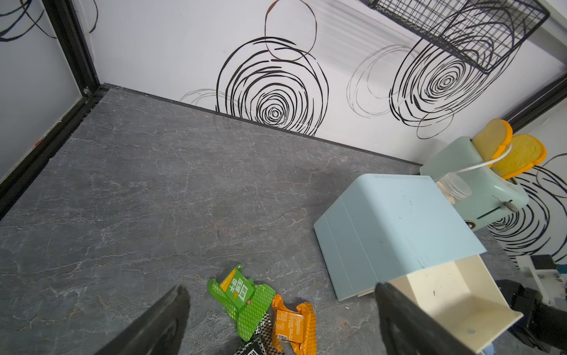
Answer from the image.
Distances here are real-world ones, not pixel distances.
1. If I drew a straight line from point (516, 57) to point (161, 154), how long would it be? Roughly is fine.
0.94 meters.
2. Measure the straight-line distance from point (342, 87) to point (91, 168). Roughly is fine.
0.58 meters.
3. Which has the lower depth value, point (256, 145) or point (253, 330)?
Point (253, 330).
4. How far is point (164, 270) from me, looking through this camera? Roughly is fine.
0.28 meters.
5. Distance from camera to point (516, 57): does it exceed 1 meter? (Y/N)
N.
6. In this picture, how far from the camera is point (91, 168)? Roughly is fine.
0.33 meters.
